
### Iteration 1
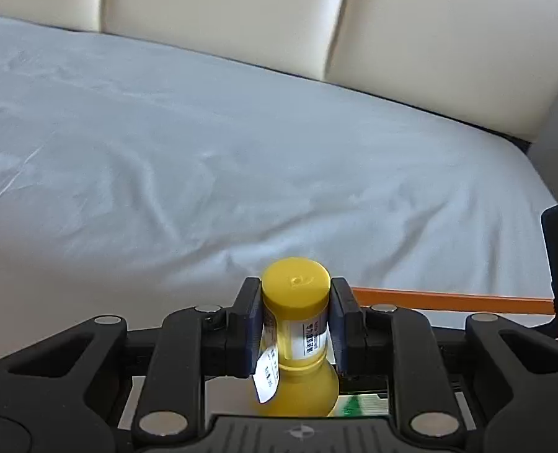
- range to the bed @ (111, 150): 55.8 centimetres.
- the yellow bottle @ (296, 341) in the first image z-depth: 13.1 centimetres.
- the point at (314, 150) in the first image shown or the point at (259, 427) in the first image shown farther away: The point at (314, 150) in the first image shown.

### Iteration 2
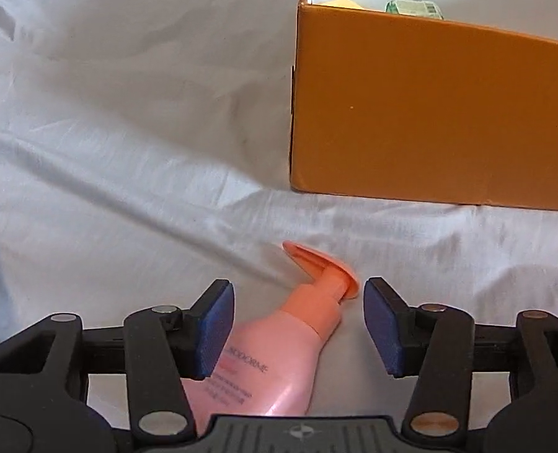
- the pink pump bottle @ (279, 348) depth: 18.2 centimetres.
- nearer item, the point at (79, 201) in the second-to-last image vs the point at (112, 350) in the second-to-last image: The point at (112, 350) in the second-to-last image.
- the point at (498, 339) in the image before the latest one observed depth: 8.7 centimetres.
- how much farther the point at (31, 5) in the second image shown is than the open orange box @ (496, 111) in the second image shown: 19.5 centimetres.
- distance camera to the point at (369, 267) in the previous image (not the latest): 48.4 centimetres.
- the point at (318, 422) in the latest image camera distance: 6.5 centimetres.
